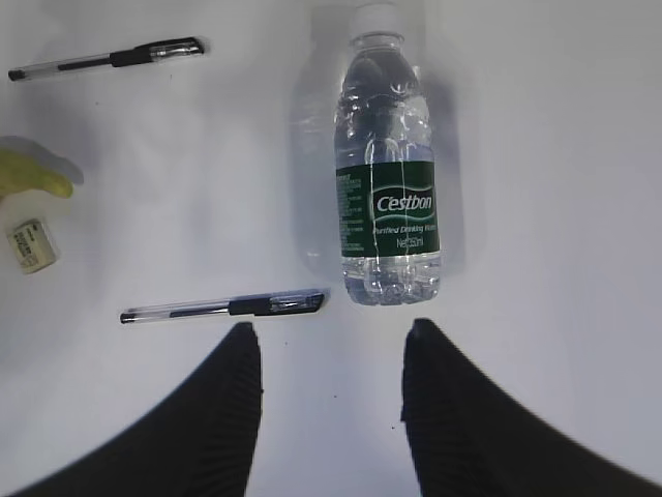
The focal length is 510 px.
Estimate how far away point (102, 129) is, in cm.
37.4
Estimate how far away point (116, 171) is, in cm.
37.4
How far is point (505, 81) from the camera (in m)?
0.33
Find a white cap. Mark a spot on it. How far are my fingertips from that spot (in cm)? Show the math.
Where the fingertips would meet: at (328, 335), depth: about 12.1 cm
White cap: at (373, 18), depth: about 29.7 cm
Ahead = object depth - fingertip depth = 29.7 - 12.1 = 17.6 cm
Right of the fingertips: about 2.5 cm
Down from the fingertips: about -14.8 cm
Total distance = sqrt(ahead^2 + right^2 + down^2) = sqrt(17.6^2 + 2.5^2 + (-14.8)^2) = 23.1 cm
